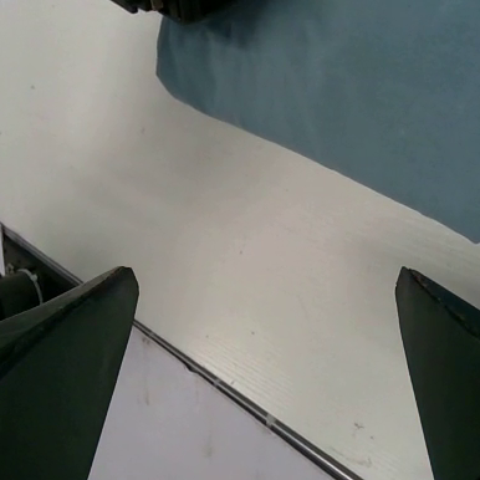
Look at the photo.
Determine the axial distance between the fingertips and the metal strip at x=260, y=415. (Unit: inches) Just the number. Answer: 2.1
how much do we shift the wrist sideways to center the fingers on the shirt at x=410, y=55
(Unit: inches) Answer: right 2.7
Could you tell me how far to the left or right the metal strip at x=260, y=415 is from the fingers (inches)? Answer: left 0.6
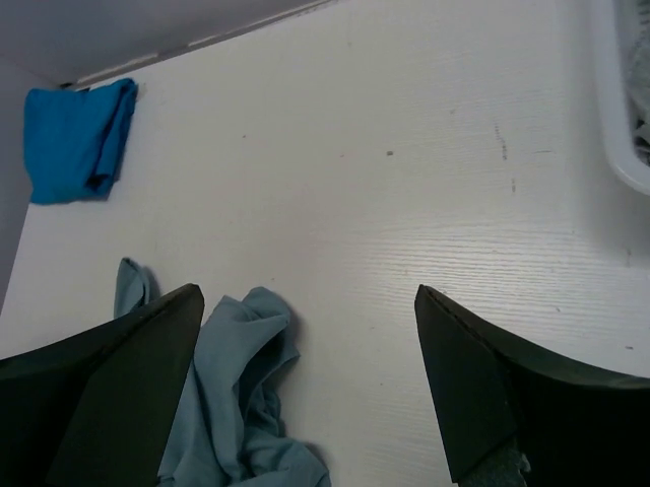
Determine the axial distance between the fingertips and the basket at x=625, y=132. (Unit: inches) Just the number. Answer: 4.8
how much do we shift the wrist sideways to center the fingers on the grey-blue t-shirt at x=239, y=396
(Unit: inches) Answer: left 3.0
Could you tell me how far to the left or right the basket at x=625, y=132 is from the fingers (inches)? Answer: right 7.2
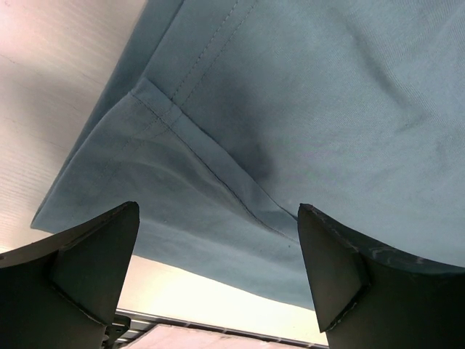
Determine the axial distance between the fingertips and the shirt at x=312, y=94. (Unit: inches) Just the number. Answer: 1.5
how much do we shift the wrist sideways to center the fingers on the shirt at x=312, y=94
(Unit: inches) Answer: right 1.9
